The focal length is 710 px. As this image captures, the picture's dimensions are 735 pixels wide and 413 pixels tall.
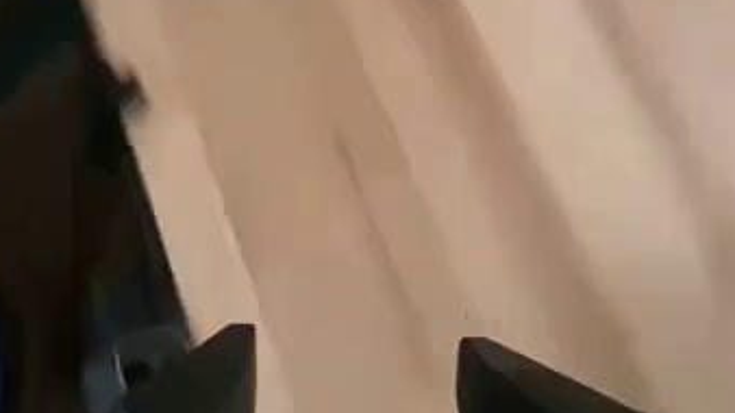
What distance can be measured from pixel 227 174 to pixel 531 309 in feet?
0.514

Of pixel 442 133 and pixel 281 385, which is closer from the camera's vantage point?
pixel 442 133

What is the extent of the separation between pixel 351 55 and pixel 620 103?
0.113 meters

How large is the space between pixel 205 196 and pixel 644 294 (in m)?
0.201

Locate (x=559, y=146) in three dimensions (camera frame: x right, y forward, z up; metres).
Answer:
(0.069, 0.264, 0.021)

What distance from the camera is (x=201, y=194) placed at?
0.344m

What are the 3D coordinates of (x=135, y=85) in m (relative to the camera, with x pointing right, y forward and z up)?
(-0.125, 0.371, 0.065)

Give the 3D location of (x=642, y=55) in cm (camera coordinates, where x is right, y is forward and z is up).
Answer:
(9.3, 25.3, 5.2)

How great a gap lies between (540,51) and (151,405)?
0.229m

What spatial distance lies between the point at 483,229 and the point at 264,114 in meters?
0.119

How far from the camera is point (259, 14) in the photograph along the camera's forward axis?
1.098 feet

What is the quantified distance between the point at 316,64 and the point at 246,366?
24.2 cm

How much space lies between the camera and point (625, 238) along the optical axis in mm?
252

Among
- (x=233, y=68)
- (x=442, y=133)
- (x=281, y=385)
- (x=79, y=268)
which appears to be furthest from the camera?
(x=79, y=268)

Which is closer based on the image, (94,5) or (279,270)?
(279,270)

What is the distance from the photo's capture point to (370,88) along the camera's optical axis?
0.996 feet

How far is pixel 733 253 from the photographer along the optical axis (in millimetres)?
236

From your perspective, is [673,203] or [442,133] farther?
[442,133]

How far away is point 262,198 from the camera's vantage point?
32.6 centimetres

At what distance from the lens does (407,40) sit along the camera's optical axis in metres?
0.297

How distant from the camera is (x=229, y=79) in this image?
341 millimetres

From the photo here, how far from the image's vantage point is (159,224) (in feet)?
1.170

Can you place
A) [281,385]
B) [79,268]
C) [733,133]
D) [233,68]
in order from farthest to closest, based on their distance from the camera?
[79,268] > [233,68] > [281,385] > [733,133]
